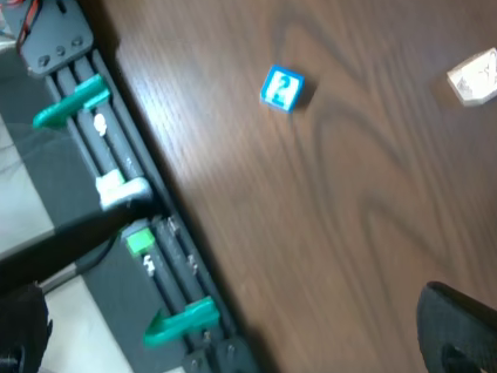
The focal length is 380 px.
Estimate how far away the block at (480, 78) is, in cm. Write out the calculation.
Real span ~ 3.7 cm
Endpoints: (468, 58), (492, 97)
Apparent span = sqrt((492 - 468)**2 + (97 - 58)**2) = 46 px
Depth = focal length * real span / apparent span = 380 * 3.7 / 46 = 30.6 cm
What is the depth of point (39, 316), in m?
0.093
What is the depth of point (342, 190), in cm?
35.9
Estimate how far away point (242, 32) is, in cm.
35.3
